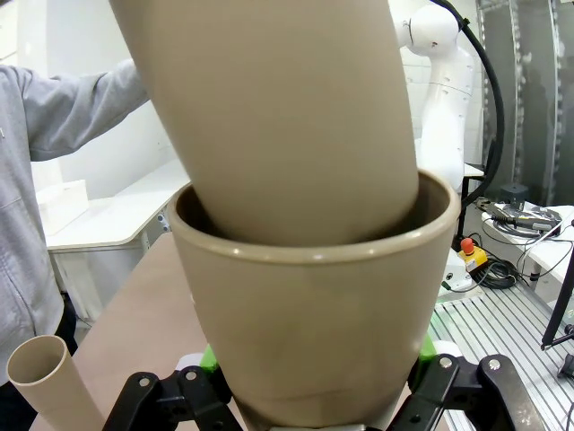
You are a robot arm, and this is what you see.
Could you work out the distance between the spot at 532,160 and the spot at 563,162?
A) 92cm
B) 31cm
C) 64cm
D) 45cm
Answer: D) 45cm
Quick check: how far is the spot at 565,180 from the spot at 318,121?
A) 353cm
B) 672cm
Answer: A) 353cm
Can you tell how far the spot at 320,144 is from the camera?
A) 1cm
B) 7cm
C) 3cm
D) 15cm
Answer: B) 7cm
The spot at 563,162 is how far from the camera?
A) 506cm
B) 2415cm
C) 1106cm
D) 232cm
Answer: D) 232cm
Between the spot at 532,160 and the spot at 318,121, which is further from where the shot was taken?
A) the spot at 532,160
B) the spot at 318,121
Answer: A) the spot at 532,160
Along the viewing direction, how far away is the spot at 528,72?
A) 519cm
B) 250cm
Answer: B) 250cm
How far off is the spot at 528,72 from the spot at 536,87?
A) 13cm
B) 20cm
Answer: B) 20cm
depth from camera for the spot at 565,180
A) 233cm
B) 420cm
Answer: A) 233cm
